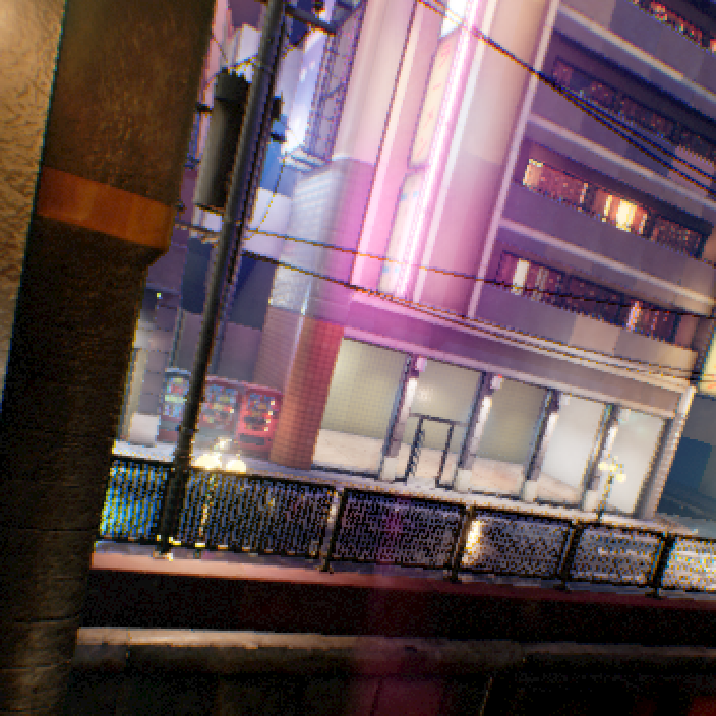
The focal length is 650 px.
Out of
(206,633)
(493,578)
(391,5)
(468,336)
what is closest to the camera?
(206,633)

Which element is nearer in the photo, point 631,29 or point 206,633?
point 206,633

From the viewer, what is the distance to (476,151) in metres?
20.4

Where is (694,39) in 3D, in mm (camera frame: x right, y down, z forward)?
(12183, -11233, 24373)

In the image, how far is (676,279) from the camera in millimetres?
23485

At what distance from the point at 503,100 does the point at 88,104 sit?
1769 centimetres

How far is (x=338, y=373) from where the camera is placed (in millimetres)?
27700

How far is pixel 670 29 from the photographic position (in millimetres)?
21949

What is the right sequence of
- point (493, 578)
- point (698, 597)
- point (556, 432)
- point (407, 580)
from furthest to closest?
point (556, 432)
point (698, 597)
point (493, 578)
point (407, 580)

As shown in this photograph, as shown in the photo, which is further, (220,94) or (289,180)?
(289,180)

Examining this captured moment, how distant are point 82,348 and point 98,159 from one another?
1369mm

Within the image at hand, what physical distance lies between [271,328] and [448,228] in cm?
694

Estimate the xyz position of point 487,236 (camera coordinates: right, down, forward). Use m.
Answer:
(4.05, -3.59, 20.53)

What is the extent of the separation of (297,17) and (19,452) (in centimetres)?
632

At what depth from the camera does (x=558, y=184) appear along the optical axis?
2323 cm

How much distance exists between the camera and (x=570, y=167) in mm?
22939

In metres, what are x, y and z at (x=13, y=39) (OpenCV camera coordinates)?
(-2.11, -1.92, 4.50)

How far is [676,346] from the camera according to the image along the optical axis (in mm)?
25563

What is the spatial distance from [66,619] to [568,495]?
2443 cm

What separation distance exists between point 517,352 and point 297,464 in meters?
8.26

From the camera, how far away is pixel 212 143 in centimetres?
905

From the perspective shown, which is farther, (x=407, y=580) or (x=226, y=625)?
(x=407, y=580)

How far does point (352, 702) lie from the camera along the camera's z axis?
29.6 feet
